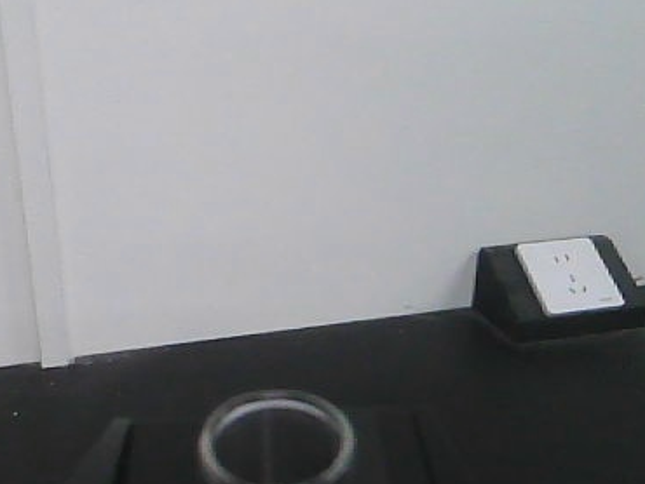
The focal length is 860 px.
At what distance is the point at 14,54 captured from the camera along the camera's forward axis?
689mm

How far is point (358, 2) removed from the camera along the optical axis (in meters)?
0.77

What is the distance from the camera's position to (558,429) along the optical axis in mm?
715

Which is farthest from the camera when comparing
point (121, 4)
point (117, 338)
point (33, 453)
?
point (117, 338)

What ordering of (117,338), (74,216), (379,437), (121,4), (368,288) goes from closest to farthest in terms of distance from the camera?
1. (379,437)
2. (121,4)
3. (74,216)
4. (117,338)
5. (368,288)

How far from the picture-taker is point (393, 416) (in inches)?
4.40

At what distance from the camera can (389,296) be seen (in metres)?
0.89

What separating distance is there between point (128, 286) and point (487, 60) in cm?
40.0

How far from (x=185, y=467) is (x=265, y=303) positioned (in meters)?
0.75

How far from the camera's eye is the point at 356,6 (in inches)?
30.38

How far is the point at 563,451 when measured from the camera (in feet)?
2.25

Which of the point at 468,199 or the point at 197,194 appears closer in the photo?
the point at 197,194

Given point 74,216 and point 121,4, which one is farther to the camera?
point 74,216

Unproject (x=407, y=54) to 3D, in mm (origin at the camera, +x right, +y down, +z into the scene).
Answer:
(77, -172, 804)

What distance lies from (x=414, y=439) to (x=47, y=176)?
2.218ft

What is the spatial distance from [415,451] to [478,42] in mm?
761

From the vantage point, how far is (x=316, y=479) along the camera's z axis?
0.300 ft

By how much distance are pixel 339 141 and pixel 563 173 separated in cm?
25.1

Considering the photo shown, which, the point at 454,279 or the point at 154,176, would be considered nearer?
the point at 154,176

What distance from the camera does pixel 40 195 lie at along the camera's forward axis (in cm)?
73.5

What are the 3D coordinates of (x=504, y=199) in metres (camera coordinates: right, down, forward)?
(0.186, -0.043, 0.895)

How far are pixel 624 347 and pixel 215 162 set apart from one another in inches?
16.97

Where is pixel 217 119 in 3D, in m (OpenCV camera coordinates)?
(-0.094, -0.110, 0.766)
